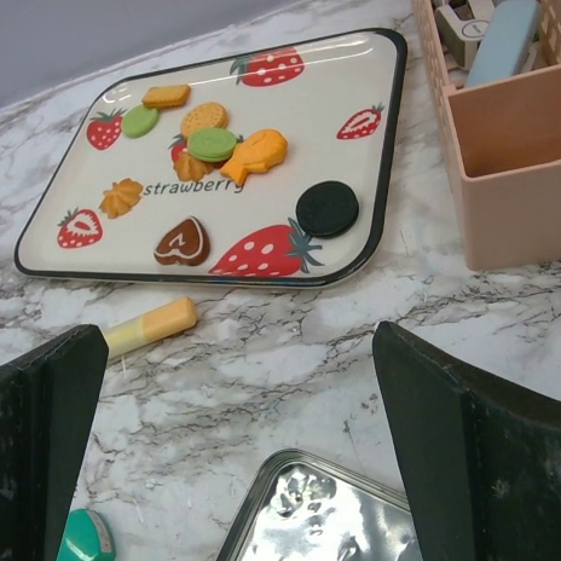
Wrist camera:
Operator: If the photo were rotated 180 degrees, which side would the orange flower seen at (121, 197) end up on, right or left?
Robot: Right
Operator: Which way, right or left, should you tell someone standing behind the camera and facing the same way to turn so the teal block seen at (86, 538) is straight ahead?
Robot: Left
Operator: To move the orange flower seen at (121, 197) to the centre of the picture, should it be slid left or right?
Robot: Right
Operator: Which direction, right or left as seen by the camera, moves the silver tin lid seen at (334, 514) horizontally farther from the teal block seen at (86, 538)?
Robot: Right
